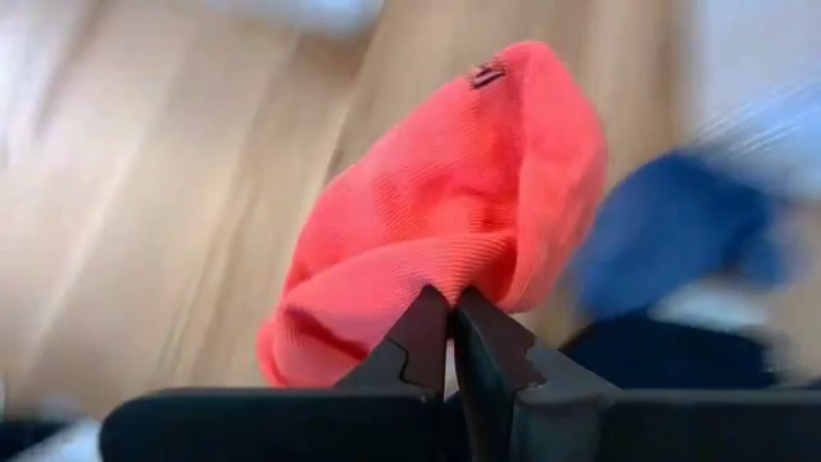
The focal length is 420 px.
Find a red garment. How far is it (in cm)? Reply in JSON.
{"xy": [457, 211], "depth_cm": 11.6}
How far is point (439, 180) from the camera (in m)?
0.12
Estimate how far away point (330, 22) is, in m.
0.22
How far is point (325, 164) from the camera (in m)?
0.21
